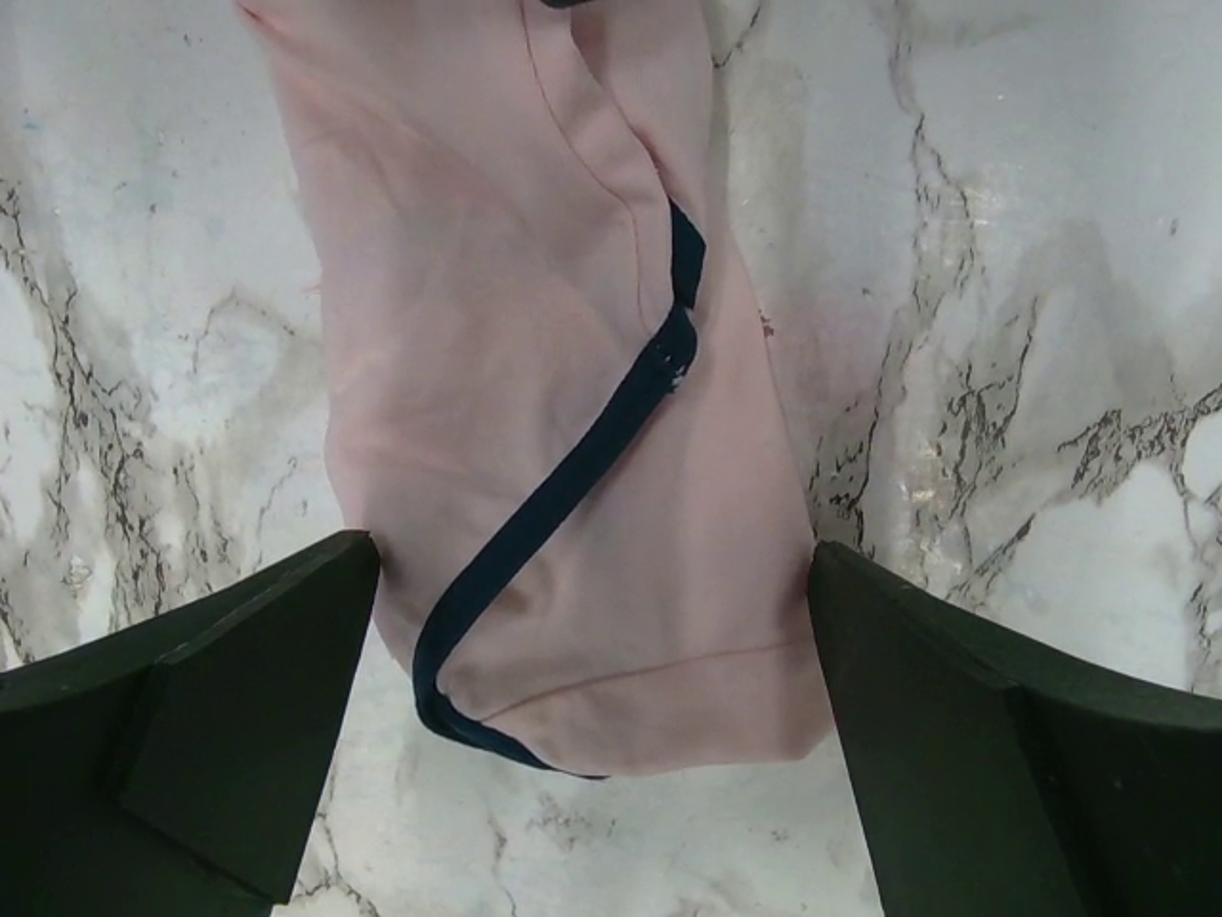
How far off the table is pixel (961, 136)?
It's 0.0 centimeters up.

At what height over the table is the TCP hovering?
I'd estimate 2.0 centimeters.

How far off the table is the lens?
It's 16.0 centimeters up.

